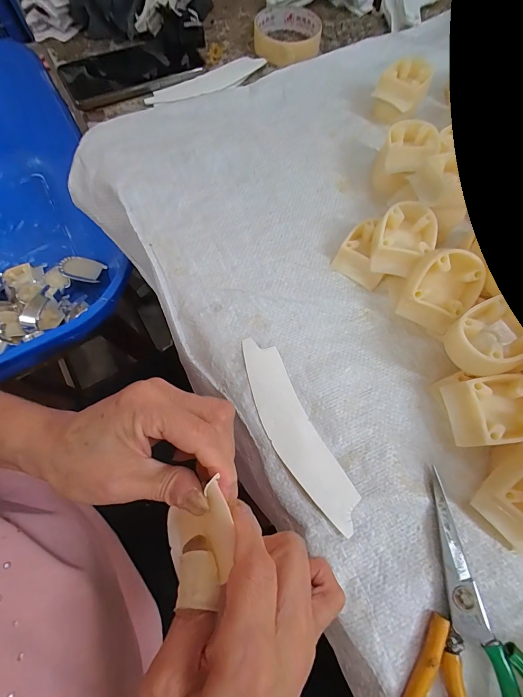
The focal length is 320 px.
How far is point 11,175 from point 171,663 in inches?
33.59

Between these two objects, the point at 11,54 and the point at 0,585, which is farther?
the point at 11,54

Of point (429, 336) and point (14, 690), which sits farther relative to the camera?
point (429, 336)

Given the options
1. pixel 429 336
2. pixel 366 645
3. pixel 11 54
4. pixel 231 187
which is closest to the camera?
pixel 366 645

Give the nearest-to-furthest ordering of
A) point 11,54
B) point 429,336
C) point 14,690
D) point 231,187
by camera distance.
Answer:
point 14,690
point 429,336
point 231,187
point 11,54

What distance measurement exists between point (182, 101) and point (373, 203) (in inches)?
9.94

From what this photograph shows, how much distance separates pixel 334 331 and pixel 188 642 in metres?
0.22

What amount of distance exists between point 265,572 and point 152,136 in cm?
40.1

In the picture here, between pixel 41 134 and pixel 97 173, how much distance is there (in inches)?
18.40

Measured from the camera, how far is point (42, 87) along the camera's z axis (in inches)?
21.43

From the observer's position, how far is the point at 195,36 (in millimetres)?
413

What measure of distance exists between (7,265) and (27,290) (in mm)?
159

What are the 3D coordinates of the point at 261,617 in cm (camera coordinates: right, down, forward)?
(0.0, 10.7, 12.7)

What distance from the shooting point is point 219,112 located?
369mm

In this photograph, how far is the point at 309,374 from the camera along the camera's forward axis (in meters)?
0.26

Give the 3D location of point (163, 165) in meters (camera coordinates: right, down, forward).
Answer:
(-0.101, -0.189, 0.331)

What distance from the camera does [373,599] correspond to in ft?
0.68

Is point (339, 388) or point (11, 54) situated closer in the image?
point (339, 388)

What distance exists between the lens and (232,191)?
1.086 feet

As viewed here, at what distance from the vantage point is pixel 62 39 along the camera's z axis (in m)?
0.43

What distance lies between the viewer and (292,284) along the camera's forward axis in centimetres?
28.9

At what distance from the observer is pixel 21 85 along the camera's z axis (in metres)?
0.56

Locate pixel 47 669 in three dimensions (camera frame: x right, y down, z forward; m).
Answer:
(-0.113, 0.170, 0.170)
